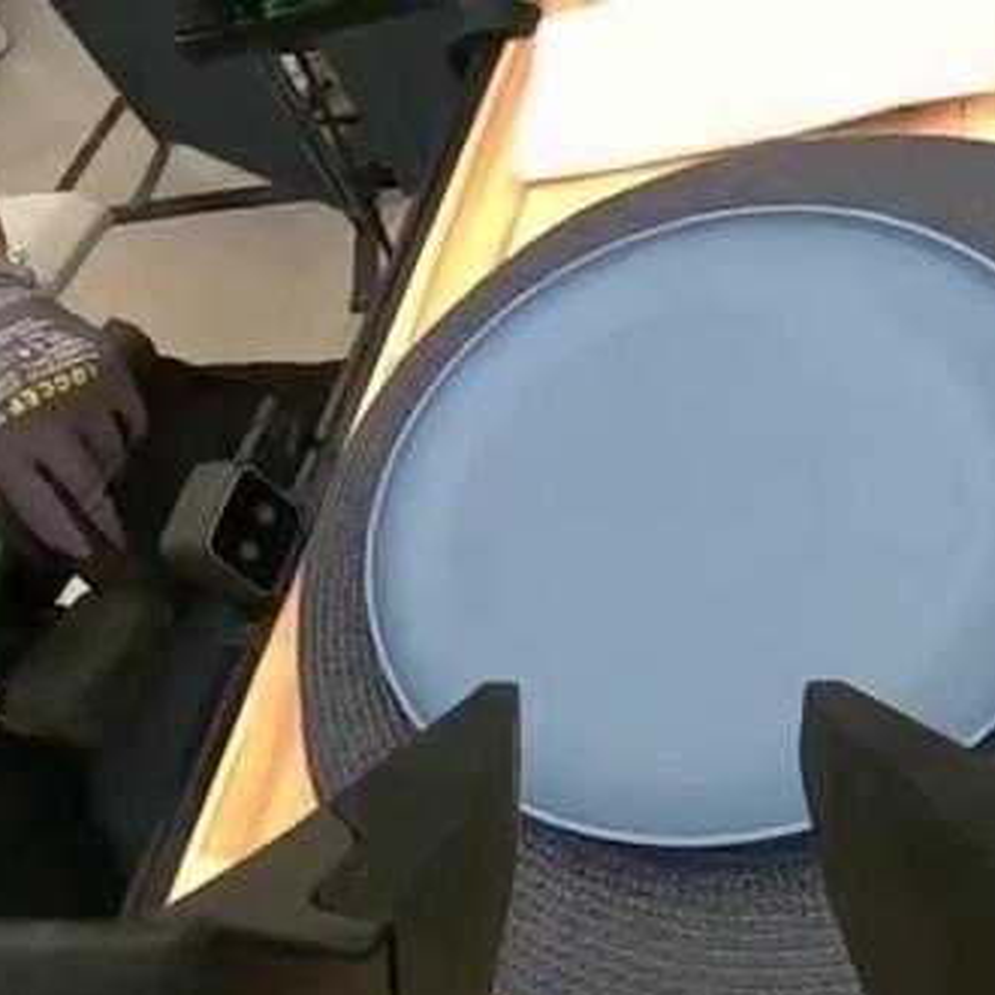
* **the blue plate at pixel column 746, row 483 separation from fingertips (centimetres):** 26.5
